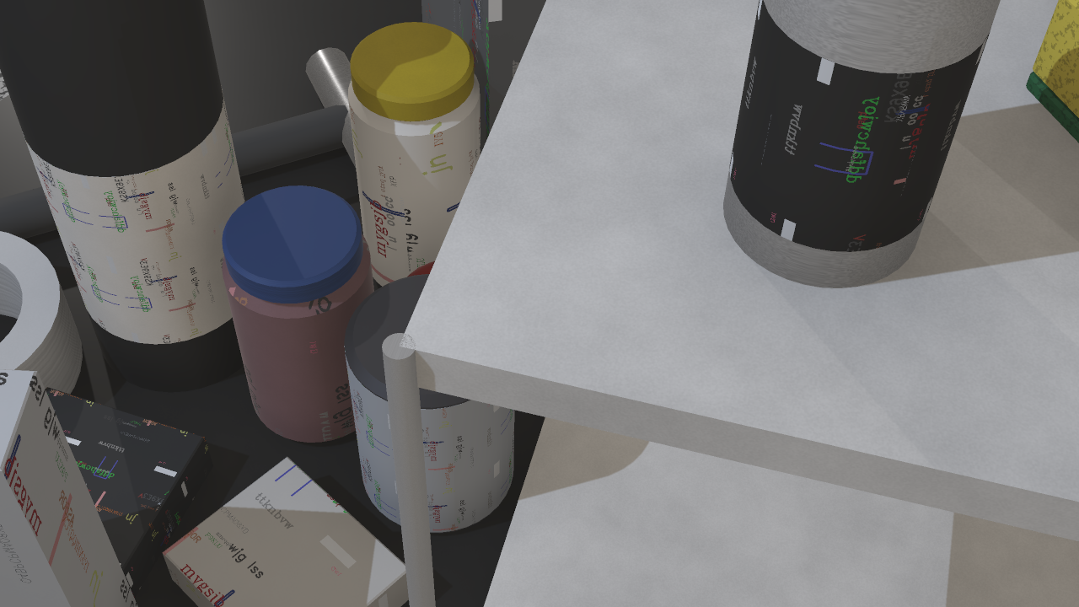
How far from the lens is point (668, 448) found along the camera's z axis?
0.671 m

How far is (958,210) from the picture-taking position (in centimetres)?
39.8

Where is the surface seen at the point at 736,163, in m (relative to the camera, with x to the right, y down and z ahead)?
(0.053, -0.038, 0.375)

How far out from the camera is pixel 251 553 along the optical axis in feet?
2.028

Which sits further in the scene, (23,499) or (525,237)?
(23,499)

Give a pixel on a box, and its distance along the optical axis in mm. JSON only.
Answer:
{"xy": [286, 551], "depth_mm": 619}

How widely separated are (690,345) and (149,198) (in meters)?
0.322

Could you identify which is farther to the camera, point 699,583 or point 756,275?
point 699,583

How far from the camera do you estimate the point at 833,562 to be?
0.633 metres

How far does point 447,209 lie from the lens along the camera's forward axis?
0.695 meters

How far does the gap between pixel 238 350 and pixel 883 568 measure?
33.5 centimetres

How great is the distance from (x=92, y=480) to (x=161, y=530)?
0.040 metres

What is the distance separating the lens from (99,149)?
57.5cm

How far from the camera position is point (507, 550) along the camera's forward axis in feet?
2.078

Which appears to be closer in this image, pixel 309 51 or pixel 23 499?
pixel 23 499

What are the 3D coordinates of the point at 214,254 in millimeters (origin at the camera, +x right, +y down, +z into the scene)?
(-153, -23, 649)

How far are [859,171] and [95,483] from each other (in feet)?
1.401

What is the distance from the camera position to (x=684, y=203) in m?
0.397
